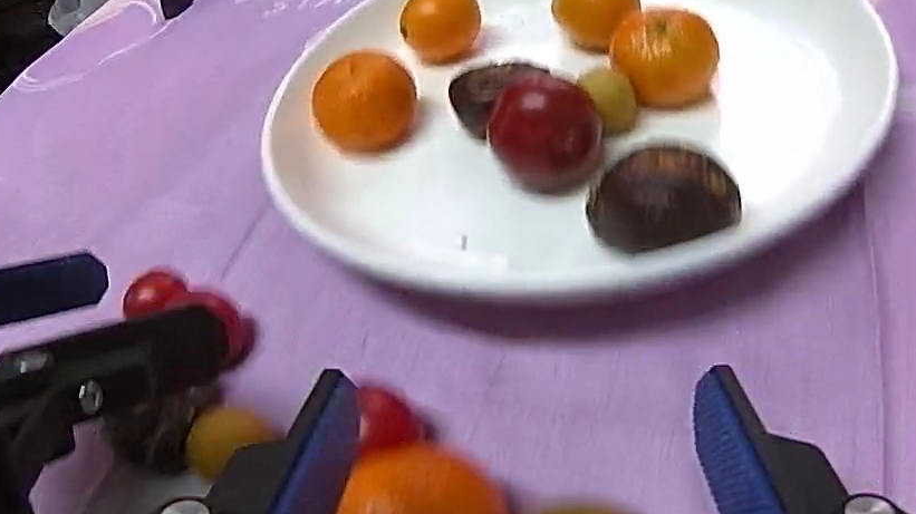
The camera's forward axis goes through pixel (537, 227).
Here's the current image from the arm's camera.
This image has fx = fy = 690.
**Please provide the camera-relative position of the red apple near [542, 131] as an (x, y, z) triple in centimeters, using the convention x right, y down, z forward.**
(0.4, -2.5, 22.6)

